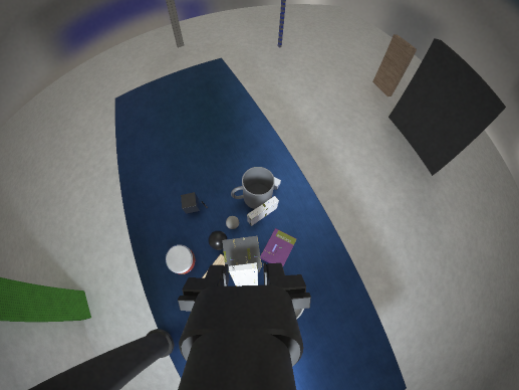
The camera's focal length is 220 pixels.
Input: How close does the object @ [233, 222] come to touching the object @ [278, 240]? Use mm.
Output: 100 mm.
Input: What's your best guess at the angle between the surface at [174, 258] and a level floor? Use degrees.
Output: 0 deg.
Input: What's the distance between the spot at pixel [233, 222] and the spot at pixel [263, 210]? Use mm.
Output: 94 mm.
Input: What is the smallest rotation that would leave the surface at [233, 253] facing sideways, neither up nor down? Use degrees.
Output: 90 deg.
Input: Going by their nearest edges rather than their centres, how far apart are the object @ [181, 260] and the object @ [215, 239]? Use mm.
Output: 57 mm.
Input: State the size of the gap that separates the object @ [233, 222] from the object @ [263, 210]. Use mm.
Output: 26 mm.
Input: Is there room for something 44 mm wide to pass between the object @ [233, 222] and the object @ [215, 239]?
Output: No.
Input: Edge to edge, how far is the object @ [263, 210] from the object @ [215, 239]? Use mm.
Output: 79 mm.
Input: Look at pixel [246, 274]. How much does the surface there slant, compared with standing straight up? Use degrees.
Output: 12 deg.
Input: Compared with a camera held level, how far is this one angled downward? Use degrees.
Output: 65 deg.
